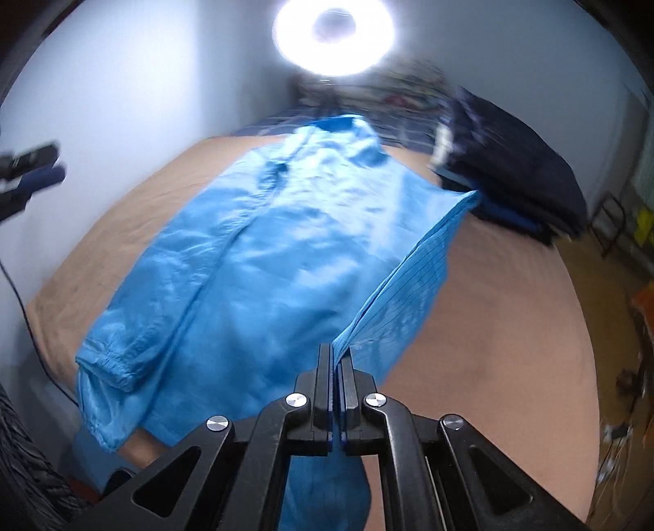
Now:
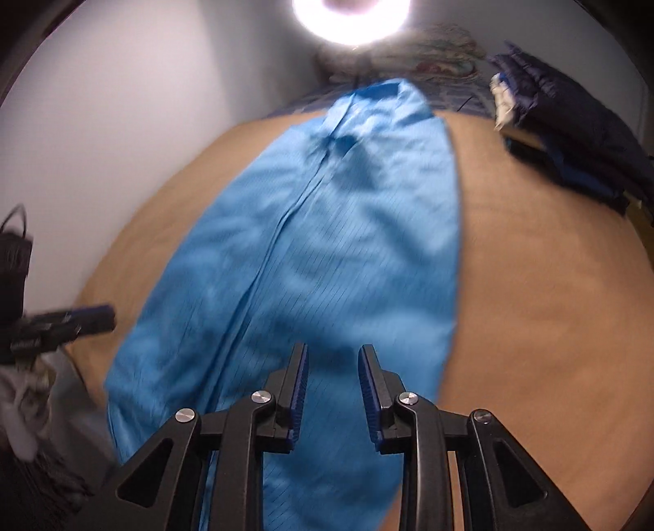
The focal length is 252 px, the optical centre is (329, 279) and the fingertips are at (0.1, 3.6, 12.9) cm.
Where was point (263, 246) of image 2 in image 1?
[215, 255]
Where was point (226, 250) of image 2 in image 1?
[185, 255]
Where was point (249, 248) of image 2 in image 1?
[204, 256]
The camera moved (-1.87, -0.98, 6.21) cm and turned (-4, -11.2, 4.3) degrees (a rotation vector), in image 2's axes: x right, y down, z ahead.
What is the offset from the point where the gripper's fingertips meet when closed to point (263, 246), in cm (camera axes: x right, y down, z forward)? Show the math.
Same point in image 1: (215, 255)
Lens distortion: small
Without the rotation = (215, 255) rotated by (4, 11.2, -4.3) degrees = (268, 246)
Shift in x = 268 − 263 = 5 px, too small to triangulate
Depth by eye ≈ 23.9 cm
Right of the camera ≈ -6.5 cm
Down from the camera ≈ -3.3 cm
From the fingertips = (right, down, depth) − fingertips = (-6.5, -3.3, 23.9) − (0.1, 3.6, 12.9) = (-6.6, -6.9, 11.0) cm
Would the fingertips close on that exact spot? no
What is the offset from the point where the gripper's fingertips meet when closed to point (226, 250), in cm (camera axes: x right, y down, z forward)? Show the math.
Same point in image 1: (185, 255)
Lens distortion: too large to triangulate
Depth by eye ≈ 24.9 cm
Right of the camera ≈ -10.8 cm
Down from the camera ≈ -3.1 cm
From the fingertips = (right, down, depth) − fingertips = (-10.8, -3.1, 24.9) − (0.1, 3.6, 12.9) = (-10.9, -6.7, 12.0) cm
Would the fingertips close on that exact spot? no
